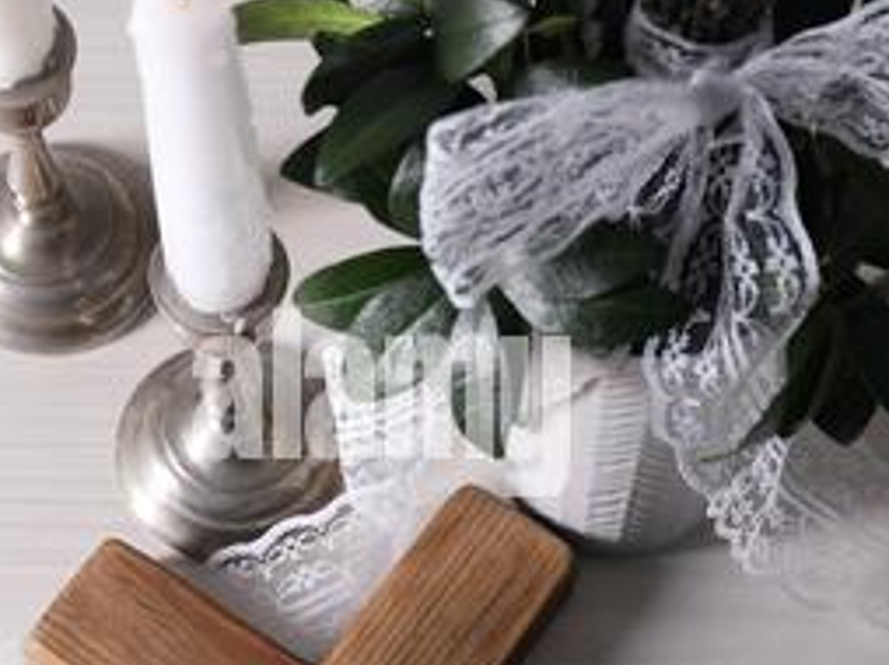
Q1. Which of these two is further from the camera: the tall white candle at (197, 124), the silver candlestick holder at (43, 222)?
A1. I'd go with the silver candlestick holder.

Q2. What distance is the white ceramic pot from the camera at in inches?
A2. Maybe 32.8 inches.

